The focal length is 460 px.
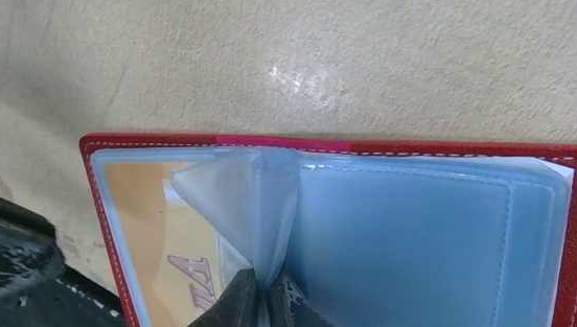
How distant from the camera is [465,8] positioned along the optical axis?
0.332ft

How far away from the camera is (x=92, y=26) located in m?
0.144

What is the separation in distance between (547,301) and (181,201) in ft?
0.351

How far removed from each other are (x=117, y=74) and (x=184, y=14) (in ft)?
0.112

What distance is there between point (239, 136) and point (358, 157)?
37mm

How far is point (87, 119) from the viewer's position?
0.161m

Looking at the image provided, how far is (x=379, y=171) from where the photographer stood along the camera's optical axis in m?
0.118

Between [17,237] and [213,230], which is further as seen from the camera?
[213,230]

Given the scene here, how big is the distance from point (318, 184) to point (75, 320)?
157 millimetres

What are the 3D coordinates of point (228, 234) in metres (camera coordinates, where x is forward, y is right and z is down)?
(0.142, -0.019, 0.022)

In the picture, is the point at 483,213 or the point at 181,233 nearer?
the point at 483,213

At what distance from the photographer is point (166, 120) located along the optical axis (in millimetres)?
145

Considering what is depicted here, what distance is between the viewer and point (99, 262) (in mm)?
191

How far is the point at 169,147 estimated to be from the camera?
14.4 centimetres

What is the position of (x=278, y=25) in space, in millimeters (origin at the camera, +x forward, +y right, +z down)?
(119, -3, -35)

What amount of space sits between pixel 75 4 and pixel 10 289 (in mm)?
89

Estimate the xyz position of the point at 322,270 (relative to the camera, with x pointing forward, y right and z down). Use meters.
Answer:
(0.132, 0.010, 0.031)

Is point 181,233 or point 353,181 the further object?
point 181,233

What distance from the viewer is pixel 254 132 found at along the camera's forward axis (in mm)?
134

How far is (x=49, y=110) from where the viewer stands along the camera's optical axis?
0.547 ft

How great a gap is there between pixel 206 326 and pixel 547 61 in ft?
0.293
